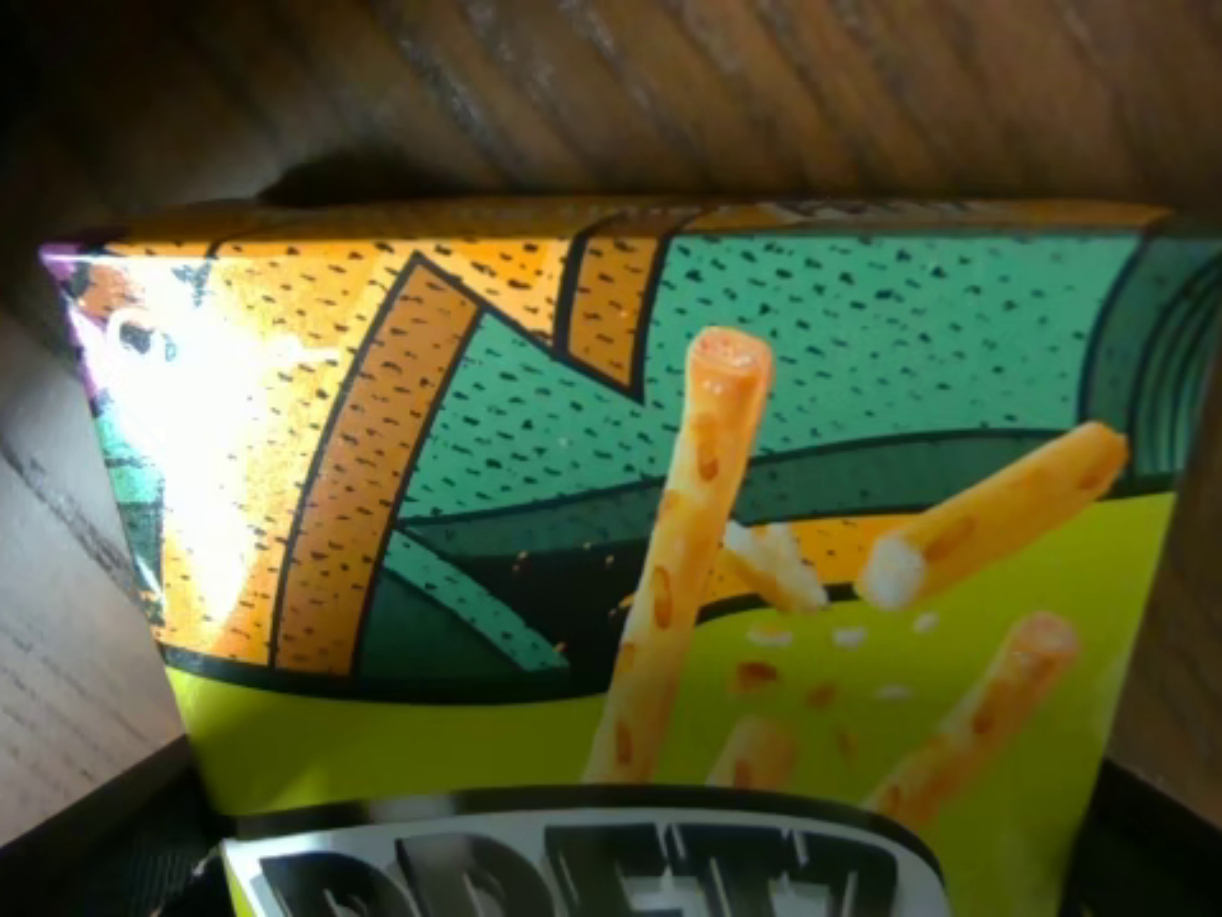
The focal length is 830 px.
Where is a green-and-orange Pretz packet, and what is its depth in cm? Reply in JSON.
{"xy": [645, 497], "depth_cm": 5.9}
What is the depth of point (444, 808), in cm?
6.7
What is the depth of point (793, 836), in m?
0.066
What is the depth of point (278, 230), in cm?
6.1
